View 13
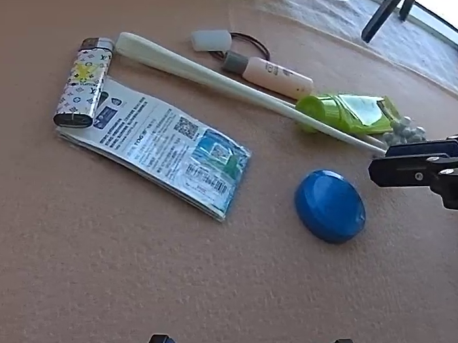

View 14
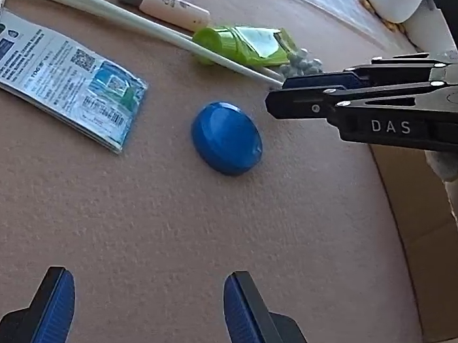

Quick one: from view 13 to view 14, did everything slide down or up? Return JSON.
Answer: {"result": "up"}
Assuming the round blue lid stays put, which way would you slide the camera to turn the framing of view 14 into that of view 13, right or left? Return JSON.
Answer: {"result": "left"}
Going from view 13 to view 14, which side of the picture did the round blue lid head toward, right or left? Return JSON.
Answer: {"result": "left"}
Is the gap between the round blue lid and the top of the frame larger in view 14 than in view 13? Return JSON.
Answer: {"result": "no"}
